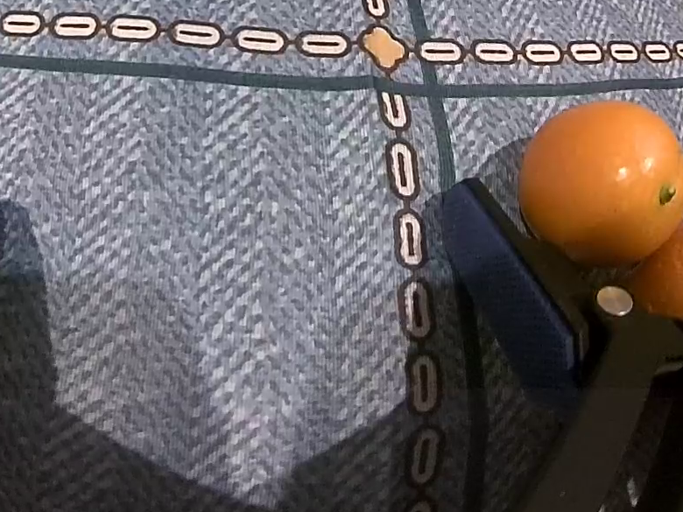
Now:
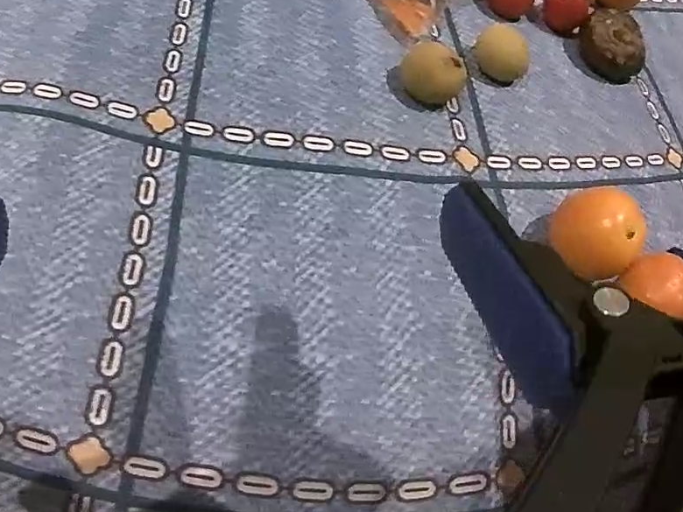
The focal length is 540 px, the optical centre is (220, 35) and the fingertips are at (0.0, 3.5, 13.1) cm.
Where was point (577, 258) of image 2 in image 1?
[577, 231]
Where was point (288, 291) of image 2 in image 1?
[61, 276]
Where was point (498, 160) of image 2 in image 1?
[440, 48]
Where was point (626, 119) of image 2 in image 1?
out of view
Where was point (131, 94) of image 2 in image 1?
out of view
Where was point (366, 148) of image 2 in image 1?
[210, 33]
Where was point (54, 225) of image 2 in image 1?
out of view
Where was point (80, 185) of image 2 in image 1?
out of view
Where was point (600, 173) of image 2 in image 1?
[608, 69]
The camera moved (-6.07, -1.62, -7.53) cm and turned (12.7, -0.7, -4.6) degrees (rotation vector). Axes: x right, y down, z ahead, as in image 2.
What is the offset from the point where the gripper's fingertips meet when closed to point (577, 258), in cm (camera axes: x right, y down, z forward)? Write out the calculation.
Match in image 1: (577, 231)
Lens distortion: too large to triangulate
Depth by eye ≈ 14.6 cm
Right of the camera ≈ 12.5 cm
Down from the camera ≈ 7.8 cm
From the fingertips = (right, down, depth) − fingertips = (12.5, 7.8, 14.6) − (0.0, 3.5, 13.1) = (12.5, 4.3, 1.5) cm
Would closing now pinch that exact spot? no
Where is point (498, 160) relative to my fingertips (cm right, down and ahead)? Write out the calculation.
Match in image 1: (440, 48)
Lens distortion: too large to triangulate
Depth by eye ≈ 20.4 cm
Right of the camera ≈ 11.9 cm
Down from the camera ≈ 5.4 cm
From the fingertips = (right, down, depth) − fingertips = (11.9, 5.4, 20.4) − (0.0, 3.5, 13.1) = (11.9, 1.9, 7.3) cm
Would closing now pinch that exact spot? no
